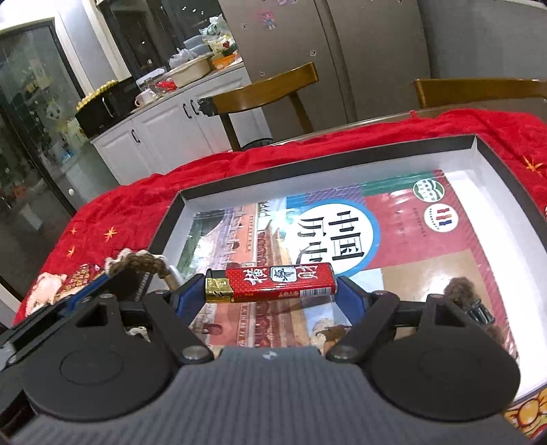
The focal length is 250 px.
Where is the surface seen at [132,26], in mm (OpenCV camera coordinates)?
(-1146, -1580, 1430)

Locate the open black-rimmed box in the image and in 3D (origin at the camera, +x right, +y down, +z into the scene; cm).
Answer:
[328, 161], at (5.5, -5.3, 23.2)

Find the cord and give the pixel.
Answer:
(144, 262)

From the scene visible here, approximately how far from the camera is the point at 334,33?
90.0cm

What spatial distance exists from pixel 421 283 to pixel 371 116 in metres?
1.223

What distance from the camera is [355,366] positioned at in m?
0.049

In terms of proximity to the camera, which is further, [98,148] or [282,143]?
[98,148]

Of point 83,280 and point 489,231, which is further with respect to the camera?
point 83,280

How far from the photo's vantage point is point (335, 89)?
1081mm

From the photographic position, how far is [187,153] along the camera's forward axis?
1716 millimetres

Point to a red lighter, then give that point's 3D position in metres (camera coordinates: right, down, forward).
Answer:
(270, 282), at (0.000, 0.036, 0.137)

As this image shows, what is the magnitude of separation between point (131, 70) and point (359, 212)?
7.595 feet

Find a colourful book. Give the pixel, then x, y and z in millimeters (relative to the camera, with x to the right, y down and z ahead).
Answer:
(393,232), at (96, 12, 182)

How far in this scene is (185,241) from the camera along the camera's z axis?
0.256m

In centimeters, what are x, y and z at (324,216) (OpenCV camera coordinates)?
(4.7, -0.1, 21.9)

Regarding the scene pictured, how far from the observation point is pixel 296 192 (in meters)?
0.250

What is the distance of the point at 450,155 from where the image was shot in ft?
0.640

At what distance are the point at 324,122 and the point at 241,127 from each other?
0.616 metres

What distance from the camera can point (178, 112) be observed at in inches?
59.27

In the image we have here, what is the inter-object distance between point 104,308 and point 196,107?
1.651m

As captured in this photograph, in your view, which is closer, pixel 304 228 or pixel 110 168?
pixel 304 228
